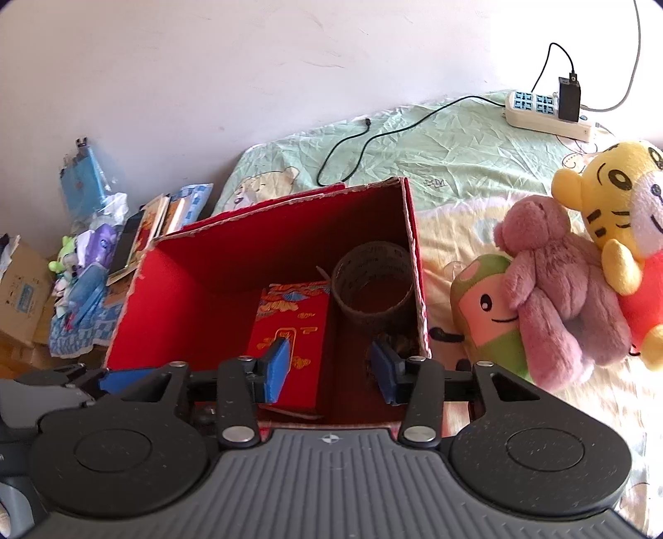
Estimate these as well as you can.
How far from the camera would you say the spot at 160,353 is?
About 31.7cm.
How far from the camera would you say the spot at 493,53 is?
About 43.5cm.
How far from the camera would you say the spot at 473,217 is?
About 35.8cm.
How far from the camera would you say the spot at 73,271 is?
About 69.3cm.
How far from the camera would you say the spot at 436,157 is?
About 44.7cm.
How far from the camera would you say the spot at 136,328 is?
About 28.7cm.
